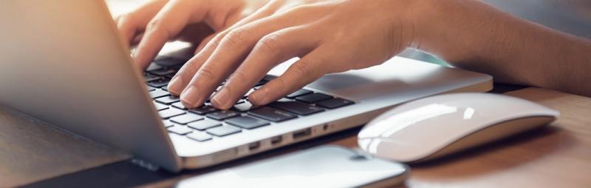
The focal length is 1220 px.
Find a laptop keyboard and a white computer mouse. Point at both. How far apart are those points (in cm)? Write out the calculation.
Laptop keyboard: pixel (231, 118), depth ≈ 80.3 cm
White computer mouse: pixel (448, 124), depth ≈ 73.5 cm
Difference across the image ≈ 13.5 cm
Depth difference = 80.3 - 73.5 = 6.8 cm
Distance = √(difference across the image² + depth difference²) = √(13.5² + 6.8²) = 15.1 cm
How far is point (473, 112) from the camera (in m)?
0.747
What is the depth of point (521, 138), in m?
0.775
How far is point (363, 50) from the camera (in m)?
0.913
